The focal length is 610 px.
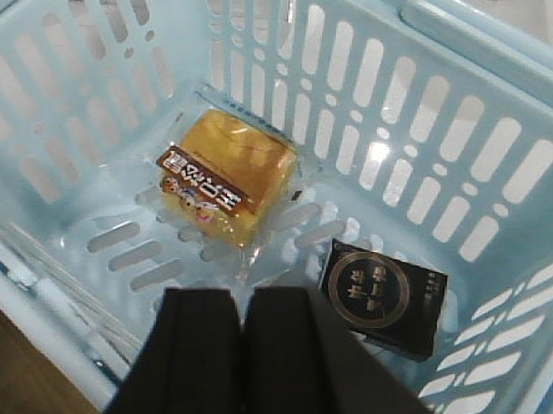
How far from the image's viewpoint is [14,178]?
0.369 m

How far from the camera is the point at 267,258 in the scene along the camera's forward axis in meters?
0.423

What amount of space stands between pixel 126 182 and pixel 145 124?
0.046 metres

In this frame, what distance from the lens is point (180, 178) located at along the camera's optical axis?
0.389 meters

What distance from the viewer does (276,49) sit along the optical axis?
376 millimetres

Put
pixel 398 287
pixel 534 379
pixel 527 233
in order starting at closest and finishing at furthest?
pixel 534 379 → pixel 527 233 → pixel 398 287

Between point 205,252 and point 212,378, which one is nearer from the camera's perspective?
point 212,378

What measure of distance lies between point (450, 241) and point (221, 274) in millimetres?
149

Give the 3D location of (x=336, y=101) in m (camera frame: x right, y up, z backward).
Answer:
(0.036, 0.064, -0.373)

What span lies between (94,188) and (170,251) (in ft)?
0.238

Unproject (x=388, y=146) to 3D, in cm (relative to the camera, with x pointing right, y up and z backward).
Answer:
(6.7, 3.6, -37.2)

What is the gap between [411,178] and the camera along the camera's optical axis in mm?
380

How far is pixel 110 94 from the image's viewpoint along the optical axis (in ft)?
1.313

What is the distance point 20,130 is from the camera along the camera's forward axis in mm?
354

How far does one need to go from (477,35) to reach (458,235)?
0.477 ft

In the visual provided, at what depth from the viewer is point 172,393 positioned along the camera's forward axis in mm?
81

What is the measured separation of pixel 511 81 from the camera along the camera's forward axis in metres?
0.284

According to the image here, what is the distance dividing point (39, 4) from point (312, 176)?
219 mm

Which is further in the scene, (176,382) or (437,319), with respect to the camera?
(437,319)

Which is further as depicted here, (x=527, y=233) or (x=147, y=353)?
(x=527, y=233)

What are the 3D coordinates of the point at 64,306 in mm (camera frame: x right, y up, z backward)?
(-80, -38, -231)

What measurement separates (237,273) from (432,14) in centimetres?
21.3

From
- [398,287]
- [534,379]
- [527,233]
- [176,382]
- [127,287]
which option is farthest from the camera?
[127,287]
